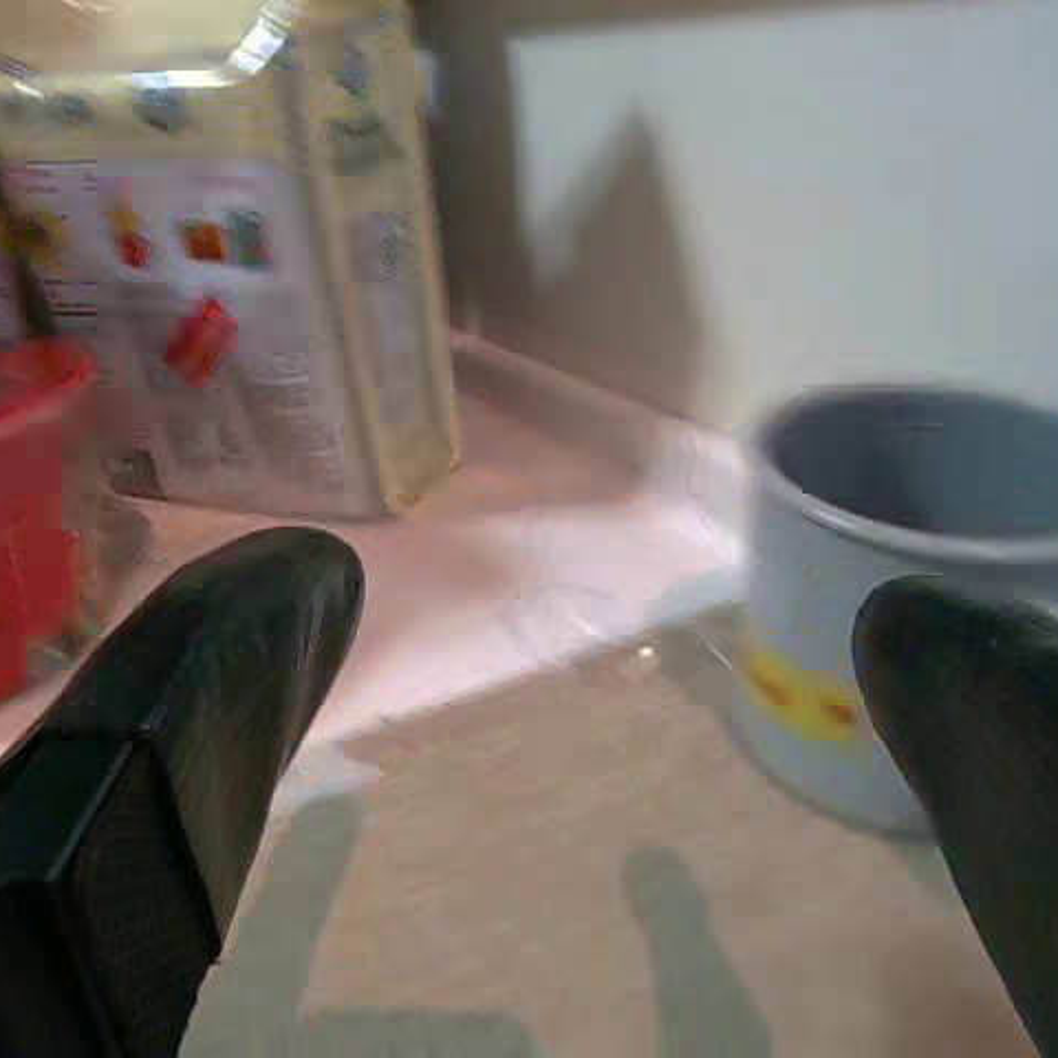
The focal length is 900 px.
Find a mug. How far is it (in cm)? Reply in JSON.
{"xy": [884, 483], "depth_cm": 23.1}
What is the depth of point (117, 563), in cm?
32.4
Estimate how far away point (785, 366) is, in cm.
29.6
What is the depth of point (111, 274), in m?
0.312
